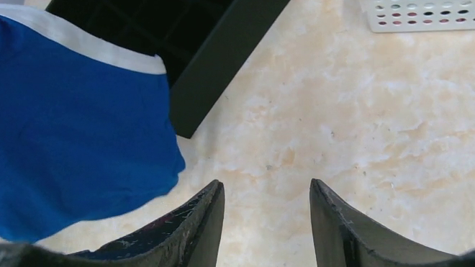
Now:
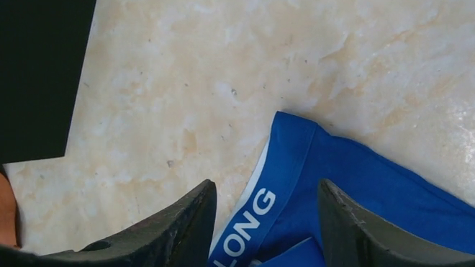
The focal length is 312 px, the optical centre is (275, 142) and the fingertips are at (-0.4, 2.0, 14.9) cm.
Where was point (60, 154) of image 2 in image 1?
[188, 136]
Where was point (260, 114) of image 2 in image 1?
[346, 154]
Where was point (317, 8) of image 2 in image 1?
[406, 100]
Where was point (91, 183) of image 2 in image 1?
[202, 163]
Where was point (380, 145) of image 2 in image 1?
[424, 199]
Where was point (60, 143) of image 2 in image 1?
[191, 129]
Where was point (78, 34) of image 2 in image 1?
[235, 64]
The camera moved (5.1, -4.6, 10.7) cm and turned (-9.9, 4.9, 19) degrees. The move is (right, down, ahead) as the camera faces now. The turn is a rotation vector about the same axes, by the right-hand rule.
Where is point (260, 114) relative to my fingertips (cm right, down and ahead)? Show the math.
In image 1: (346, 154)
Lens distortion: small
With the camera's turn undone = (346, 154) rotated by (9.9, -4.9, -19) degrees = (311, 82)
Parallax in x = 311 - 260 = 51 px
Pixels from centre = 311 - 275 = 36 px
Depth = (focal length * move right - pixels from centre * move ahead) / parallax = (312 * 5.1 - 36 * 10.7) / 51 = (1591.2 - 385.2) / 51 = 1206 / 51 = 23.6 cm
Right of the camera = (x - centre x) * depth / focal length = (260 - 275) * 23.6 / 312 = -1.1 cm
Down from the camera = (y - centre y) * depth / focal length = (114 - 142) * 23.6 / 312 = -2.1 cm
Offset = (right, down, depth) - fingertips = (-1.1, -2.1, 23.6) - (-0.4, 2.0, 14.9) = (-0.7, -4.1, 8.7) cm
Between the fingers? no
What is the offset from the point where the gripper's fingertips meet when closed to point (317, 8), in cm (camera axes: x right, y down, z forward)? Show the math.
In image 1: (406, 100)
Lens distortion: small
With the camera's turn undone = (406, 100) rotated by (9.9, -4.9, -19) degrees = (352, 9)
Parallax in x = 352 - 317 = 35 px
Pixels from centre = 352 - 275 = 77 px
Depth = (focal length * move right - pixels from centre * move ahead) / parallax = (312 * 5.1 - 77 * 10.7) / 35 = (1591.2 - 823.9) / 35 = 767.3 / 35 = 21.9 cm
Right of the camera = (x - centre x) * depth / focal length = (317 - 275) * 21.9 / 312 = 2.9 cm
Down from the camera = (y - centre y) * depth / focal length = (8 - 142) * 21.9 / 312 = -9.4 cm
Offset = (right, down, depth) - fingertips = (2.9, -9.4, 21.9) - (-0.4, 2.0, 14.9) = (3.3, -11.4, 7.0) cm
Between the fingers? no
